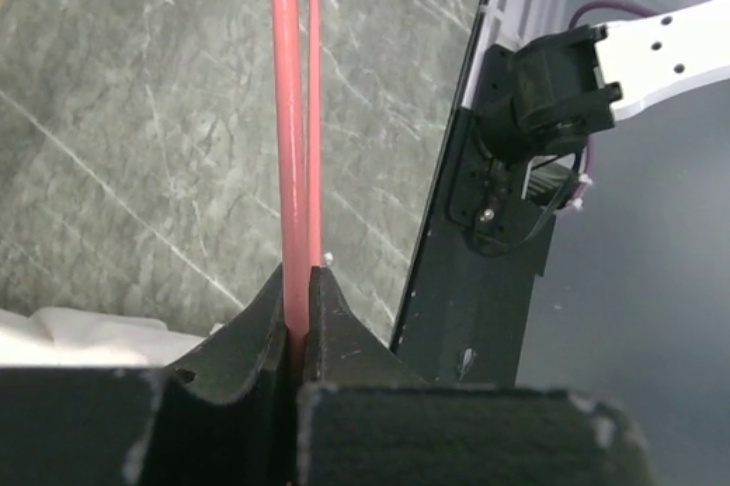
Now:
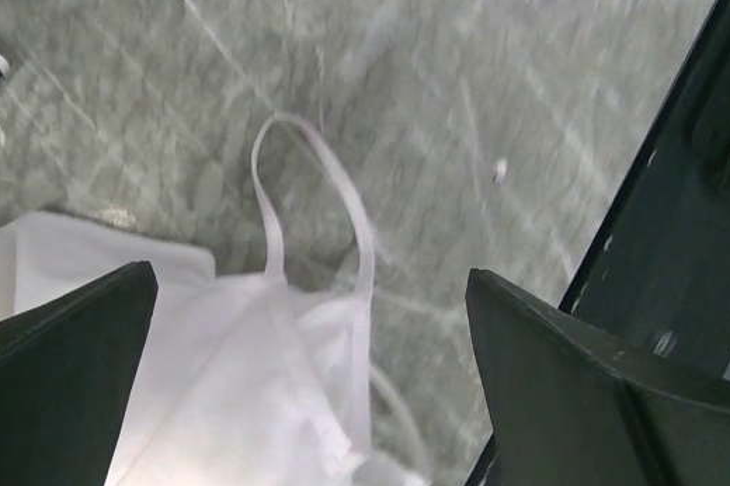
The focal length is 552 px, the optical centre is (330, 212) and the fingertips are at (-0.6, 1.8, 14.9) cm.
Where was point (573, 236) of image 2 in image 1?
[388, 293]
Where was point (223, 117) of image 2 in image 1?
[137, 254]
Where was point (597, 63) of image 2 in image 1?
[378, 180]
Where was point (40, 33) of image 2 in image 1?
[10, 221]
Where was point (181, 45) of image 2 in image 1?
[104, 214]
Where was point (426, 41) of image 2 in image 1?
[263, 186]
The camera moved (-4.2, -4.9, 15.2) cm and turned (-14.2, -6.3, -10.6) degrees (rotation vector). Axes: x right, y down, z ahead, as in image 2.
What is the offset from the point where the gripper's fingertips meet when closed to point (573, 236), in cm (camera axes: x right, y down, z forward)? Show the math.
In image 1: (388, 293)
Lens distortion: small
Corrected for the turn = (388, 293) rotated by (14.2, 6.3, 10.6) degrees = (446, 171)
Parallax in x = 446 - 573 = -127 px
Pixels from centre = 446 - 330 = 116 px
Depth = (focal length × move right - pixels from centre × move ahead) / parallax = (552 × (-4.2) - 116 × 15.2) / (-127) = (-2318.4 - 1763.2) / (-127) = -4081.6 / (-127) = 32.1 cm
Right of the camera = (x - centre x) × depth / focal length = (573 - 330) × 32.1 / 552 = 14.1 cm
Down from the camera = (y - centre y) × depth / focal length = (236 - 212) × 32.1 / 552 = 1.4 cm
From the fingertips = (right, down, depth) - fingertips = (14.1, 1.4, 32.1) - (-0.6, 1.8, 14.9) = (14.7, -0.4, 17.2) cm
Is that point where the fingertips would close? no
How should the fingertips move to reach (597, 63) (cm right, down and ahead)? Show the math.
In image 1: (378, 180)
Lens distortion: small
Corrected for the turn = (378, 180) rotated by (14.2, 6.3, 10.6) degrees = (462, 53)
Parallax in x = 462 - 597 = -135 px
Pixels from centre = 462 - 330 = 132 px
Depth = (focal length × move right - pixels from centre × move ahead) / parallax = (552 × (-4.2) - 132 × 15.2) / (-135) = (-2318.4 - 2006.4) / (-135) = -4324.8 / (-135) = 32.0 cm
Right of the camera ≈ 15.7 cm
Down from the camera ≈ -8.8 cm
From the fingertips = (right, down, depth) - fingertips = (15.7, -8.8, 32.0) - (-0.6, 1.8, 14.9) = (16.3, -10.6, 17.1) cm
Is that point where the fingertips would close? no
